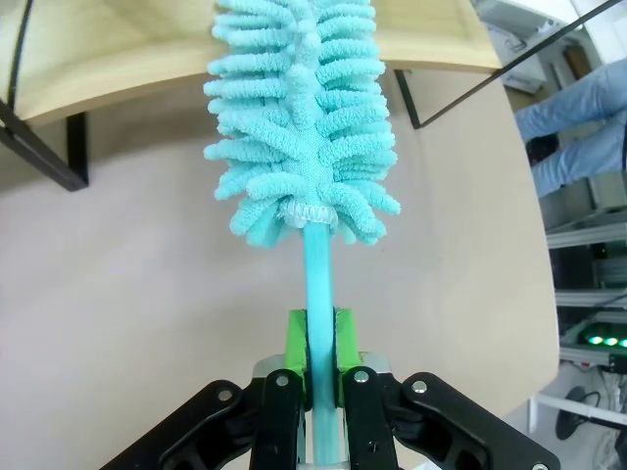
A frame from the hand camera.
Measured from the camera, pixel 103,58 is 17.9 cm away.
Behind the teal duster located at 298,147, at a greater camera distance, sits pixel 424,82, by 32.5 cm.
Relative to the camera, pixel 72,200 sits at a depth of 30.6 cm.
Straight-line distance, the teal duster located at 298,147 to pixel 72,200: 30.8 cm.
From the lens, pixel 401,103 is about 42.8 cm away.
